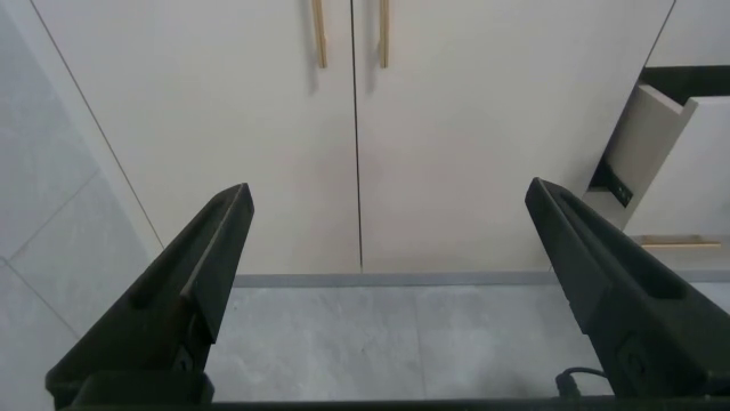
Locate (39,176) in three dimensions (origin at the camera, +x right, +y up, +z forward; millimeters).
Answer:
(-459, 50, 511)

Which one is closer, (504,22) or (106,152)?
(504,22)

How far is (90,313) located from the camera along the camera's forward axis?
60.1 cm

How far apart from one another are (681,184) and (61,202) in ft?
2.982

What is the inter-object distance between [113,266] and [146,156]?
0.703ft

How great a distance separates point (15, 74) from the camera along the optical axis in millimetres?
477

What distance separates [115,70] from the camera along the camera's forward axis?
51.6 cm

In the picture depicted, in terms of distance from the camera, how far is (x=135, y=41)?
492mm

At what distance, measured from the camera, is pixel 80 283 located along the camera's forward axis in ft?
1.904

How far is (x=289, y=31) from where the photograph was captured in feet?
1.597

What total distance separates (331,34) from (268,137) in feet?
0.619

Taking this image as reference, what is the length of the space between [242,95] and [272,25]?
0.112 meters

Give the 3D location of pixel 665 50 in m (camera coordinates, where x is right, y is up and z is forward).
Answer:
(0.421, 0.225, 0.507)

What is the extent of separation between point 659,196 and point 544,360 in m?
0.398

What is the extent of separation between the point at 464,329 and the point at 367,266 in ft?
0.836

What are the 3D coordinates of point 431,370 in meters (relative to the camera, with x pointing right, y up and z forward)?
(0.135, -0.320, 0.741)

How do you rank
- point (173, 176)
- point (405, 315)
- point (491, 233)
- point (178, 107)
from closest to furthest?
point (178, 107) < point (173, 176) < point (491, 233) < point (405, 315)

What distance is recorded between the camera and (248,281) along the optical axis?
894mm

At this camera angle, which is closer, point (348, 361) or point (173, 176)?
point (173, 176)

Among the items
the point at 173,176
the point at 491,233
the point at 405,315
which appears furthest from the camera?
the point at 405,315

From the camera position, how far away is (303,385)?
72.7 centimetres

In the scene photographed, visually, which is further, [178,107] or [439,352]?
[439,352]

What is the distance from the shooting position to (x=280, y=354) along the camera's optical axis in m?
0.776
